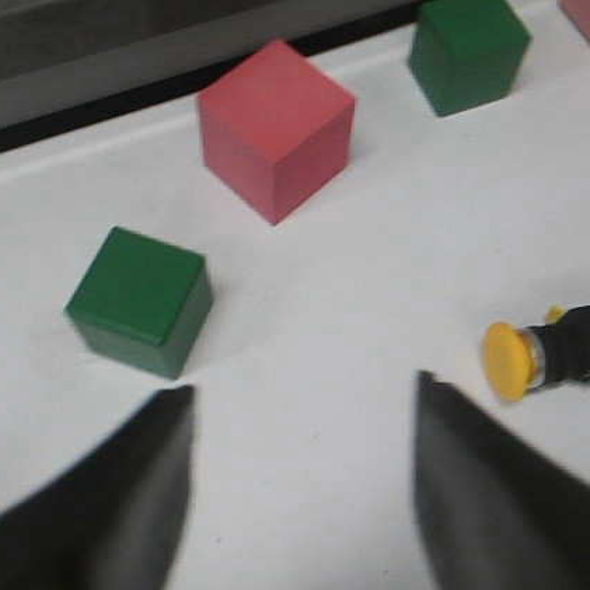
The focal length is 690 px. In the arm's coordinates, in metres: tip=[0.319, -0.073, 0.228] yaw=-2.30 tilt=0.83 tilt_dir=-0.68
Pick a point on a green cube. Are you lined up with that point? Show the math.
Green cube: pixel (138, 307)
Where the gripper would land if lowered straight down: (302, 569)
Offset right in the image ≈ -0.074 m
Offset up in the image ≈ 0.101 m
Image right, in the arm's axes = (cos(yaw), sin(yaw)) = (cos(-2.30), sin(-2.30)) = (-0.666, -0.746)
Image up, in the arm's axes = (-sin(yaw), cos(yaw)) = (0.746, -0.666)
Move = offset right * image right + offset up * image up = -0.074 * (-0.666, -0.746) + 0.101 * (0.746, -0.666) = (0.125, -0.012) m
Target = tip + move = (0.319, -0.073) + (0.125, -0.012) = (0.444, -0.085) m
Distance to move = sqrt(0.125^2 + (-0.012)^2) = 0.126 m
Lined up (within 0.02 m)? 0.126 >= 0.02, so no
